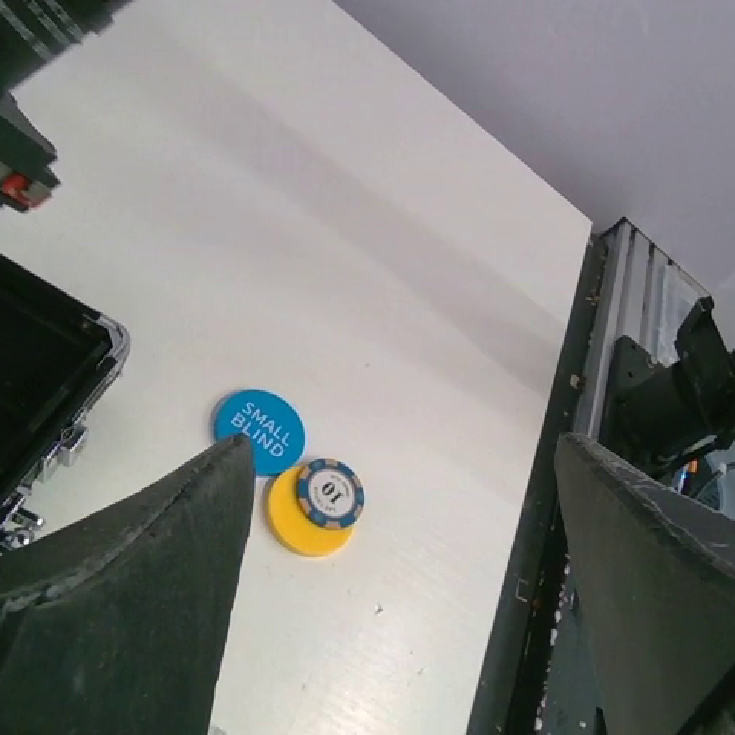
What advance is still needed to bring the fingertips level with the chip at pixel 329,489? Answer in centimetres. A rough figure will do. 10 centimetres
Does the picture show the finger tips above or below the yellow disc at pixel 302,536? above
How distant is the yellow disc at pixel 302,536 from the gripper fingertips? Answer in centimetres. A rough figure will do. 21 centimetres
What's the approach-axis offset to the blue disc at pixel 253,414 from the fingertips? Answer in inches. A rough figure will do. 5 inches
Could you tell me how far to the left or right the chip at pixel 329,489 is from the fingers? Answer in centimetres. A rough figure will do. left: 4 centimetres
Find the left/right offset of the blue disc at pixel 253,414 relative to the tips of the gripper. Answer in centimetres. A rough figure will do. left: 8 centimetres
